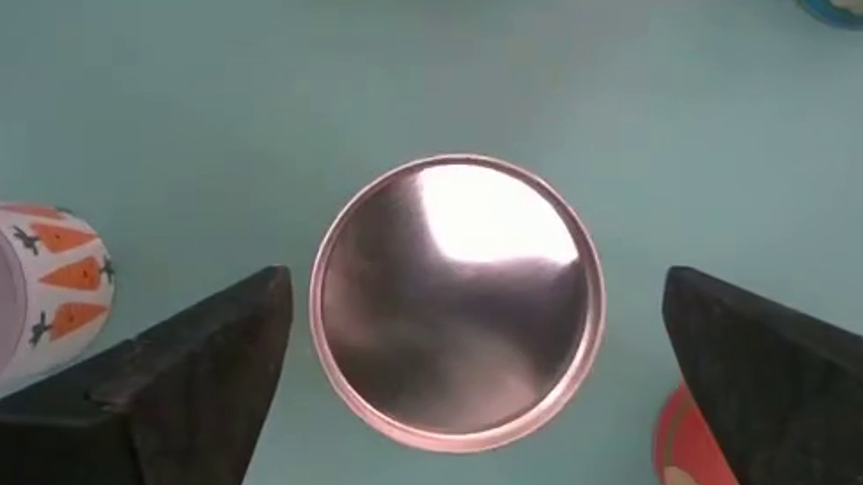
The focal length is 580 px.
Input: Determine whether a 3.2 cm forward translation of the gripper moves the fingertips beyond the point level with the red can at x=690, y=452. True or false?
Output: False
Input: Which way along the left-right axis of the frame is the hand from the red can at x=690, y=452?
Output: Left
